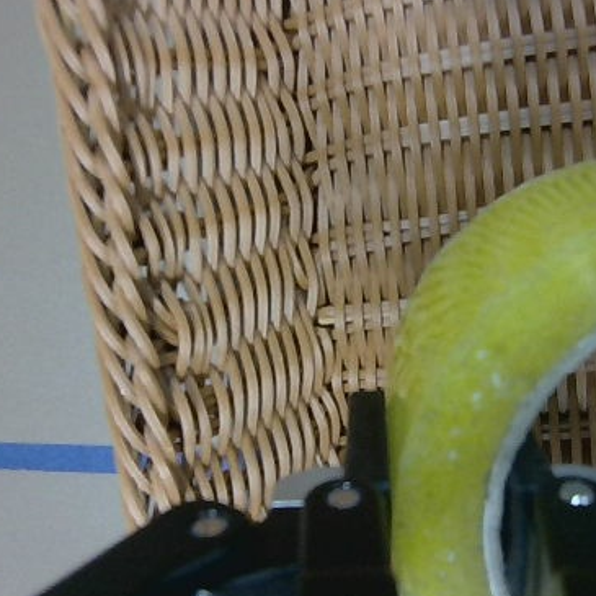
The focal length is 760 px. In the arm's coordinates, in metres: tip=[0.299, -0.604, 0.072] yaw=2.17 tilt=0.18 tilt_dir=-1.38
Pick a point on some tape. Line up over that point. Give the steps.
Tape: pixel (595, 247)
Going straight down, the gripper lands at: (437, 437)
Offset right in the image ~ 0.028 m
Offset up in the image ~ 0.043 m
Image right, in the arm's axes = (cos(yaw), sin(yaw)) = (cos(2.17), sin(2.17)) = (-0.564, 0.826)
Image up, in the arm's axes = (-sin(yaw), cos(yaw)) = (-0.826, -0.564)
Move = offset right * image right + offset up * image up = 0.028 * (-0.564, 0.826) + 0.043 * (-0.826, -0.564) = (-0.051, -0.001) m
Target = tip + move = (0.299, -0.604) + (-0.051, -0.001) = (0.248, -0.605) m
Length of the move = sqrt((-0.051)**2 + (-0.001)**2) = 0.051 m
Lined up already (within 0.02 m)? 0.051 >= 0.02, so no
